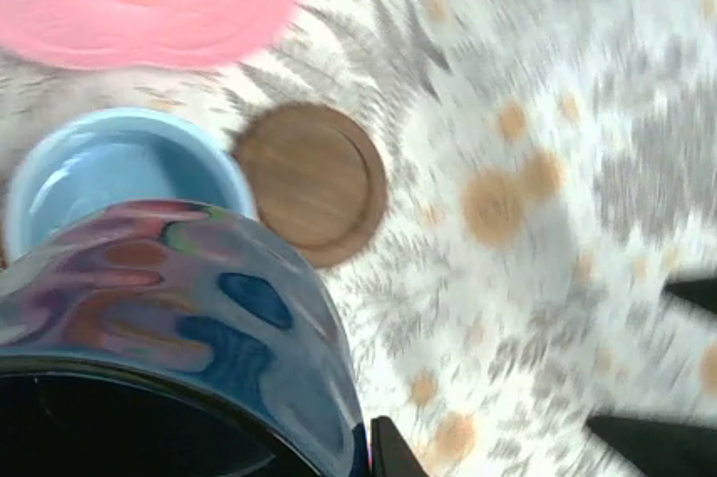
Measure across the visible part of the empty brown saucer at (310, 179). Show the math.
Real span: about 9.0 cm
Edges: (285, 104), (351, 258)
Span in the image = sqrt((351 - 285)^2 + (258 - 104)^2) = 168 px
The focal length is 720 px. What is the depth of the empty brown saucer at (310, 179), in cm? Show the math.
Depth = focal length * real span / span in the image = 720 * 9.0 / 168 = 38.6 cm
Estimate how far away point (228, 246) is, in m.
0.138
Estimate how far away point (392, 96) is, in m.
0.414
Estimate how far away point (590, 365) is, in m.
0.475
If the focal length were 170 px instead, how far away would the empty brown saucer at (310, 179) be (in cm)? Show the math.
Depth = focal length * real span / span in the image = 170 * 9.0 / 168 = 9.1 cm
